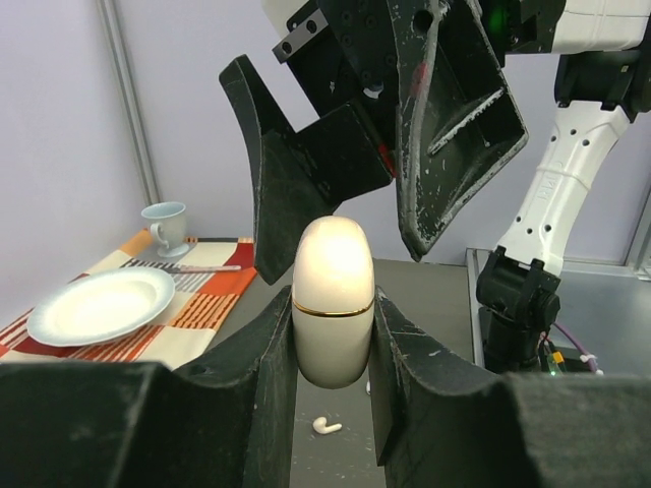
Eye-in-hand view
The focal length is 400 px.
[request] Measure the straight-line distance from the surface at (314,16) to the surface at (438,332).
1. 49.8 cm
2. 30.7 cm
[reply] 1
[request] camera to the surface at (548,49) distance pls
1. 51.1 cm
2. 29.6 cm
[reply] 2
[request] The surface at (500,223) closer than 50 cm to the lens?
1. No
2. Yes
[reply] 1
